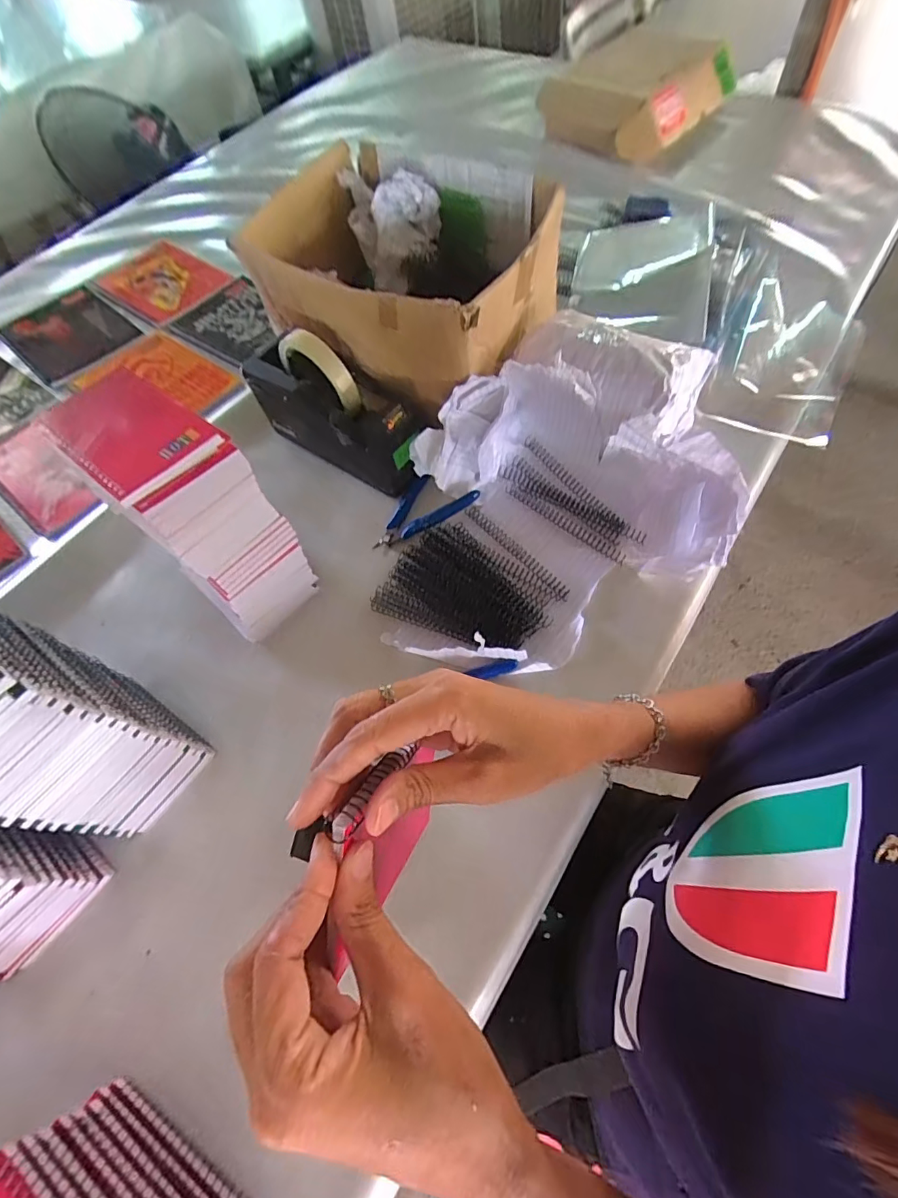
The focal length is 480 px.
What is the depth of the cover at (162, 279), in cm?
75.1
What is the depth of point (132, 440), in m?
0.338
